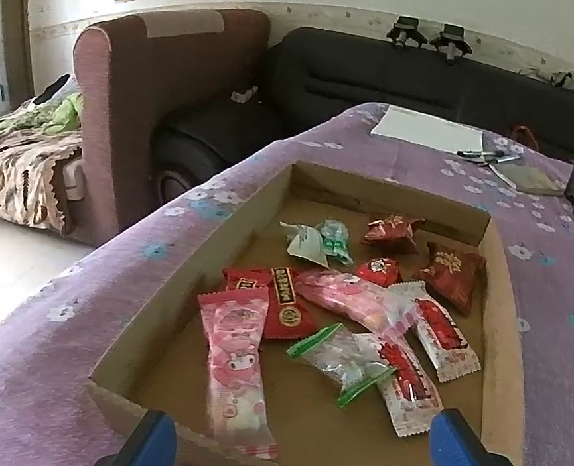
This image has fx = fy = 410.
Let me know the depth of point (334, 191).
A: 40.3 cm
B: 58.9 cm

A: 40.3 cm

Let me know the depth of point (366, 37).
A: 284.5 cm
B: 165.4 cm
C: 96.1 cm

B: 165.4 cm

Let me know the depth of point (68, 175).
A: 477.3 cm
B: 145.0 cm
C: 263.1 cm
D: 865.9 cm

B: 145.0 cm

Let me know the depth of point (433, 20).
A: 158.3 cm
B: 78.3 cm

A: 158.3 cm

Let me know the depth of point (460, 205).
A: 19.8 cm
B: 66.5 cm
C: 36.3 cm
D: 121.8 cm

C: 36.3 cm

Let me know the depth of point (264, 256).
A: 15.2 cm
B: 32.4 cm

B: 32.4 cm

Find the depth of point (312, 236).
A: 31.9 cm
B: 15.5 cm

A: 31.9 cm

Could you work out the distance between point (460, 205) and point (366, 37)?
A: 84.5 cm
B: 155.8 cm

B: 155.8 cm

